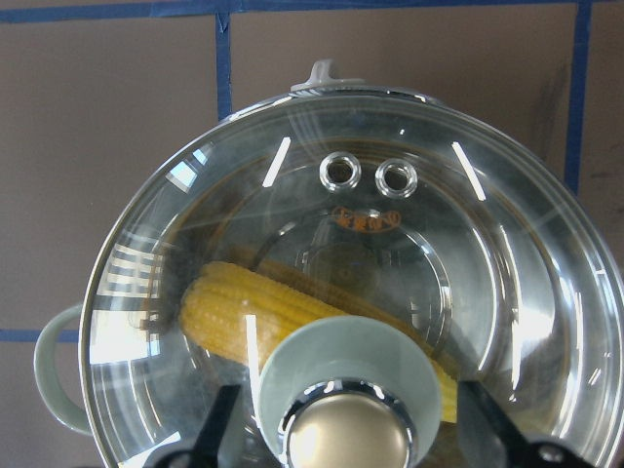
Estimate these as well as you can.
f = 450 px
How far is the point at (590, 414) from where the picture was taken? [centimetres] Tell me briefly. Answer: It's roughly 19.8 cm from the lens.
So how far away from us is the point at (74, 18) in this picture? [centimetres] Tell me briefly. Answer: 31.7 cm or so.
distance camera the point at (294, 438)
[centimetres] Tell me briefly. Answer: 14.1 cm.
What depth does the camera see the point at (553, 414) at? [centimetres] Tell me briefly. Answer: 21.1 cm or so.
Okay, the point at (492, 123) versus the point at (245, 166): which one's closer to the camera? Tell me briefly. Answer: The point at (245, 166) sits closer.
